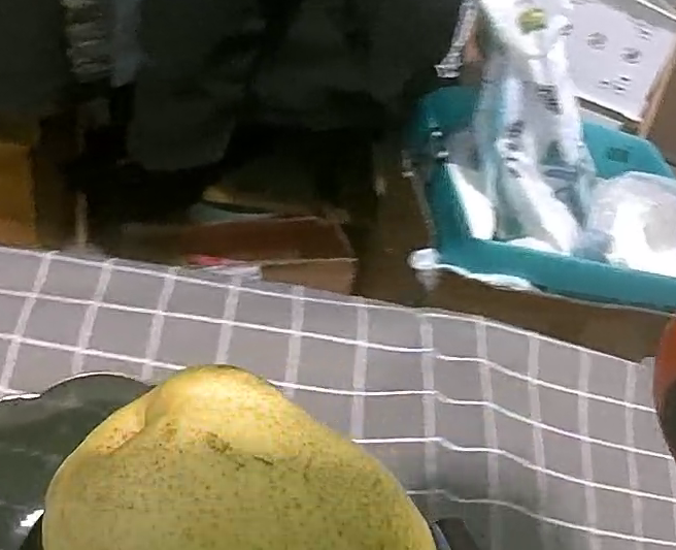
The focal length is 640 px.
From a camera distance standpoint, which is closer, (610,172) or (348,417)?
(348,417)

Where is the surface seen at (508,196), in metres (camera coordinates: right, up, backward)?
(0.175, 0.082, -0.631)

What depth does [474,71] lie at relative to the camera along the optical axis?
29.91 inches

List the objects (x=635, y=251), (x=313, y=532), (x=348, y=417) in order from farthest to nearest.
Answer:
(x=635, y=251) > (x=348, y=417) > (x=313, y=532)

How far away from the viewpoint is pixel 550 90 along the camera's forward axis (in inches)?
21.87

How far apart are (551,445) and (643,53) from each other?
61.9cm

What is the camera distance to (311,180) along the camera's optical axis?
3.084 feet

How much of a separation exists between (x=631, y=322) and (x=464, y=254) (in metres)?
0.224

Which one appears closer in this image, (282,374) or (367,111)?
(282,374)

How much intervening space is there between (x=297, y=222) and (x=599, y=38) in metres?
0.479

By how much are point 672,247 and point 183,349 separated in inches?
21.57

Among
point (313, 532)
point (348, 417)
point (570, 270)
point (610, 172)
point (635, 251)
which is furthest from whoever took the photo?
point (610, 172)

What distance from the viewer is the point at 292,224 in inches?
32.89

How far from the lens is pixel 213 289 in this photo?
0.389 meters

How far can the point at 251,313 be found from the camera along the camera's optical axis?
38.3 cm

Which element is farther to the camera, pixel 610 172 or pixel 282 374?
pixel 610 172

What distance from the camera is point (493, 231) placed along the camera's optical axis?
2.123ft

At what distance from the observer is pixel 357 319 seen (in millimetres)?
395

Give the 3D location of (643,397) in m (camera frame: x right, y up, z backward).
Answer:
(0.224, -0.081, -0.415)

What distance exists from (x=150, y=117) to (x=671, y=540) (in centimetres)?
53.9

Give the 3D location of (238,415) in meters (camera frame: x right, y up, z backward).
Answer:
(-0.014, -0.020, -0.089)

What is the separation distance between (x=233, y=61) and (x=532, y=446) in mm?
407

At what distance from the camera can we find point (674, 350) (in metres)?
0.148
